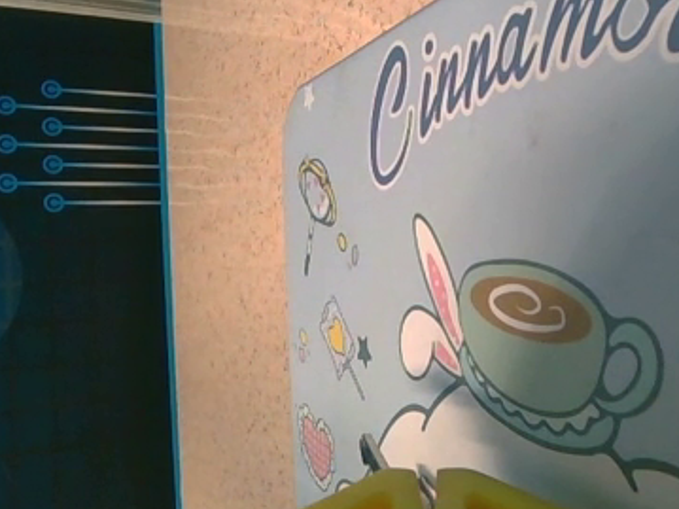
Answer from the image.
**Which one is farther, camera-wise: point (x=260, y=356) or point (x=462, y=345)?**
Point (x=260, y=356)

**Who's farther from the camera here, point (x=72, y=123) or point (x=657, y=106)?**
Point (x=72, y=123)

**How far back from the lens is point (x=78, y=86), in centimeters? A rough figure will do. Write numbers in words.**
Seventy-five centimetres

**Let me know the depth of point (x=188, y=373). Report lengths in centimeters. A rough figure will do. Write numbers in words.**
Sixty-three centimetres

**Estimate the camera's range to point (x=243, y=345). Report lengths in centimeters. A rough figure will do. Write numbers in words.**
Forty-eight centimetres

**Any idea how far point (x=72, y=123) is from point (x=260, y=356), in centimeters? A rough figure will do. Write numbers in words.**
Forty-one centimetres

